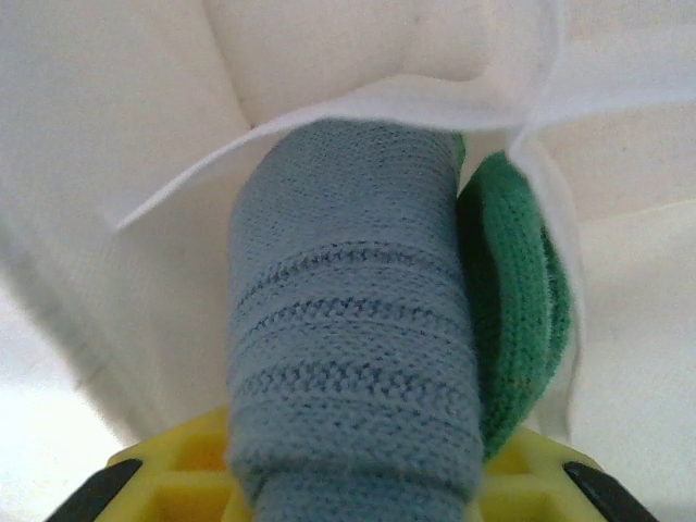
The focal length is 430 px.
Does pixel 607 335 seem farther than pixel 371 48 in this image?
Yes

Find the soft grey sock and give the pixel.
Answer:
(348, 326)

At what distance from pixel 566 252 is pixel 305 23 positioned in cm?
12.1

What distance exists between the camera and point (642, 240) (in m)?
0.16

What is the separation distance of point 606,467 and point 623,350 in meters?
0.08

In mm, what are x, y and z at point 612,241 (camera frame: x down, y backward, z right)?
(-7, -157, 99)

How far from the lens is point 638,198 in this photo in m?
0.15

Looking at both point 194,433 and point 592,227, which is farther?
point 592,227

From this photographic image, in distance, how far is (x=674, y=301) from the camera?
0.546ft

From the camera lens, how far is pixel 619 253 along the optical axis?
160mm

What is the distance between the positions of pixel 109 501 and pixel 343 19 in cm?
13.7

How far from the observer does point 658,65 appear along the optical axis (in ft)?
0.42

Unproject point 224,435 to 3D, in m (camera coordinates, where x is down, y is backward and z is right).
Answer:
(0.029, -0.072, -0.020)

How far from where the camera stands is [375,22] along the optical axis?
133 millimetres

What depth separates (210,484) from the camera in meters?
0.06

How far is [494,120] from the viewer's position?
142mm

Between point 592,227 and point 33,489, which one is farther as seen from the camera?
point 33,489
